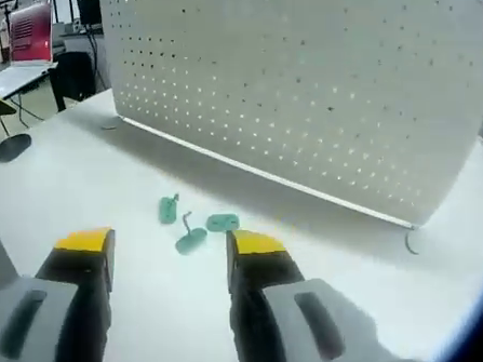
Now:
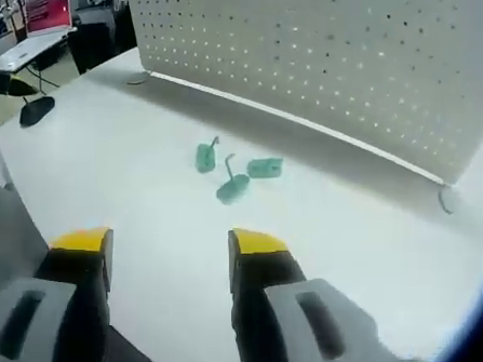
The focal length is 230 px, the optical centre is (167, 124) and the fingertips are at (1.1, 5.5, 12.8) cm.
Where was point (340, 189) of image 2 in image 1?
[299, 241]
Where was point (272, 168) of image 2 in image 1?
[231, 222]
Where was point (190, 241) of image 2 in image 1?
[150, 287]
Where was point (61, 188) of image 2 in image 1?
[34, 227]
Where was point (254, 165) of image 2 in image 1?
[213, 220]
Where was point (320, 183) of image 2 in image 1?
[276, 236]
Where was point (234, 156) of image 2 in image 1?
[192, 213]
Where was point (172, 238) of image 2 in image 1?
[133, 283]
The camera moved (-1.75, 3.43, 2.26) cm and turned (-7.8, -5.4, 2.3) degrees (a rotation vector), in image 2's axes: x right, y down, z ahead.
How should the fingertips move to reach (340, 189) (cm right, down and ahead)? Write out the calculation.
Match in image 1: (299, 241)
Lens distortion: too large to triangulate
Depth: about 22.5 cm
Right of the camera: about 22.4 cm
Down from the camera: about 8.5 cm
From the fingertips = (right, down, depth) - fingertips = (22.4, 8.5, 22.5) - (1.1, 5.5, 12.8) = (21.3, 3.0, 9.7) cm
Between the fingers? no
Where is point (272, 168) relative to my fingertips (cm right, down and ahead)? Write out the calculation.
Match in image 1: (231, 222)
Lens distortion: too large to triangulate
Depth: about 26.9 cm
Right of the camera: about 13.5 cm
Down from the camera: about 5.6 cm
From the fingertips = (right, down, depth) - fingertips = (13.5, 5.6, 26.9) - (1.1, 5.5, 12.8) = (12.4, 0.1, 14.1) cm
Between the fingers? no
